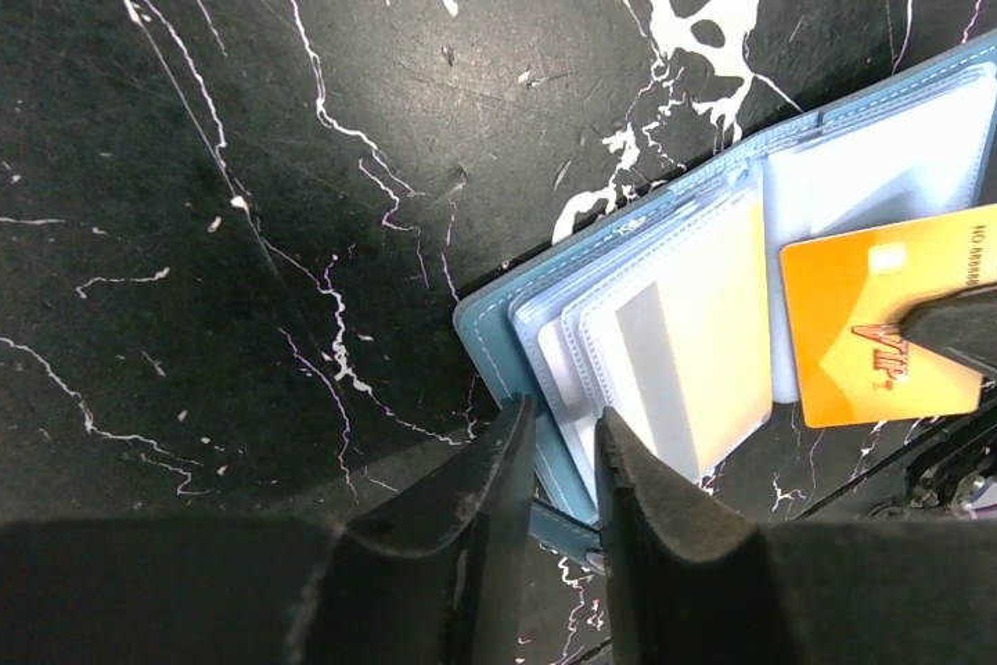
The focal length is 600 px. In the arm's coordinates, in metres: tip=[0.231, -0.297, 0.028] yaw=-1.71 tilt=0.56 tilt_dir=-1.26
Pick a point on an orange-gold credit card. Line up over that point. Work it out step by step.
Orange-gold credit card: at (863, 273)
Going straight down, the gripper lands at: (559, 409)
Offset right in the picture ≈ 0.088 m
Offset up in the picture ≈ 0.019 m
Picture right, in the arm's axes = (cos(yaw), sin(yaw)) = (cos(-1.71), sin(-1.71)) = (-0.139, -0.990)
Picture up, in the arm's axes = (-sin(yaw), cos(yaw)) = (0.990, -0.139)
Move = offset right × picture right + offset up × picture up = 0.088 × (-0.139, -0.990) + 0.019 × (0.990, -0.139) = (0.007, -0.090) m
New position = tip + move = (0.231, -0.297) + (0.007, -0.090) = (0.238, -0.387) m
Distance to move = √(0.007² + (-0.090)²) = 0.090 m
Lined up before moving (within 0.02 m)? 0.090 ≥ 0.02, so no
